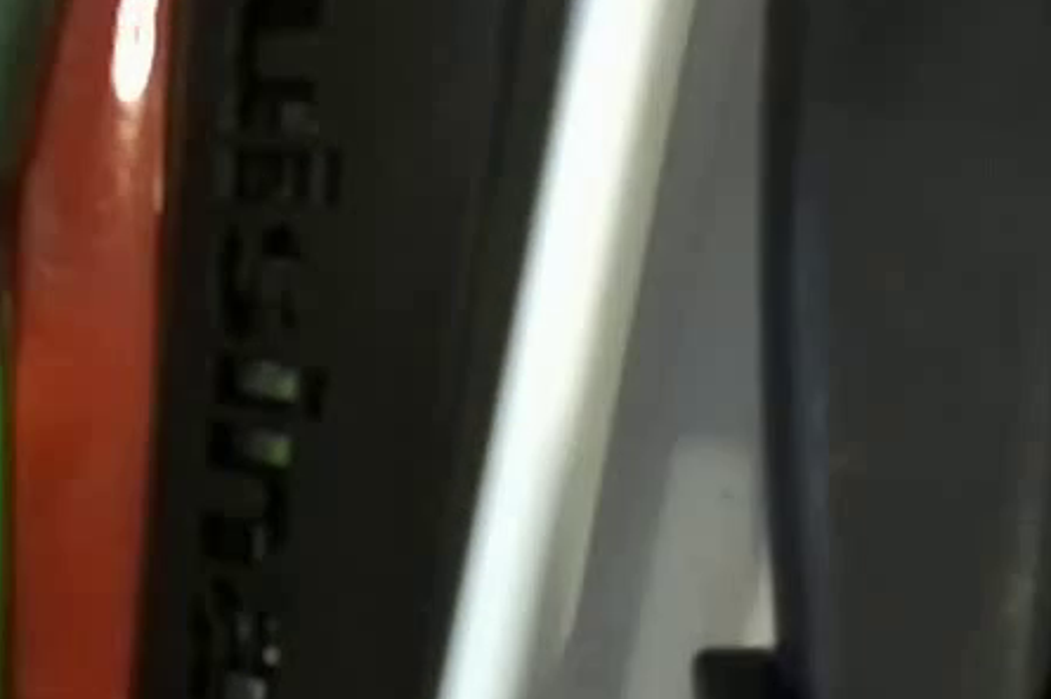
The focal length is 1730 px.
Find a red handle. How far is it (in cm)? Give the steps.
Pixel: (86, 275)
Edge pixels: (10, 315), (153, 323)
Apparent size = sqrt((153 - 10)^2 + (323 - 315)^2) = 143 px
Physical size ≈ 1.5 cm
Distance = focal length * physical size / apparent size = 1730 * 1.5 / 143 = 18.1 cm
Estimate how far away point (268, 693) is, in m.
0.18
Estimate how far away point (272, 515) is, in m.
0.18
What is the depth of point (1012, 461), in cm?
15.0
